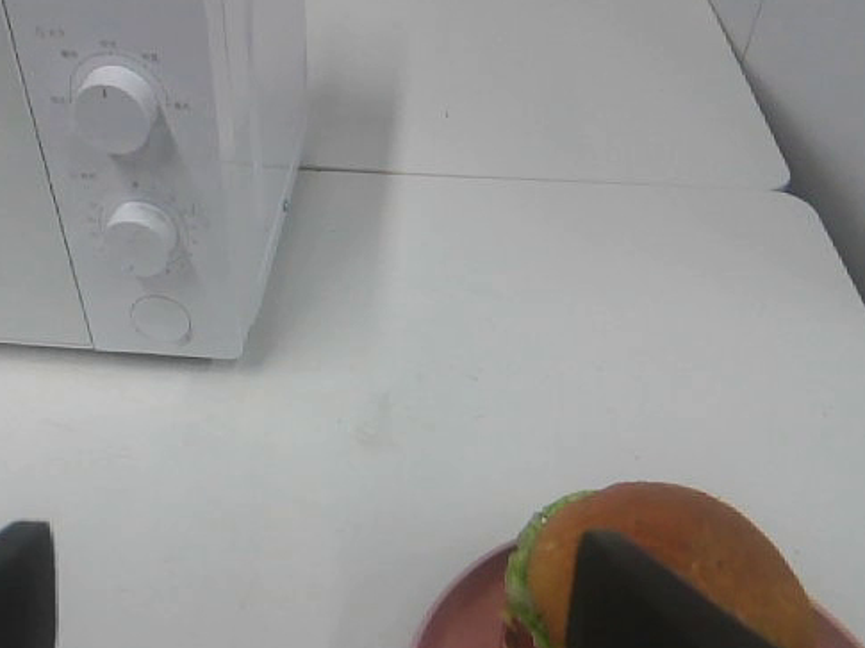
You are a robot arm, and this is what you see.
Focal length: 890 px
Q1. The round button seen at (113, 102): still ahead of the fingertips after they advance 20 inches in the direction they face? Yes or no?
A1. no

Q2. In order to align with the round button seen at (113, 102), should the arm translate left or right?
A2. left

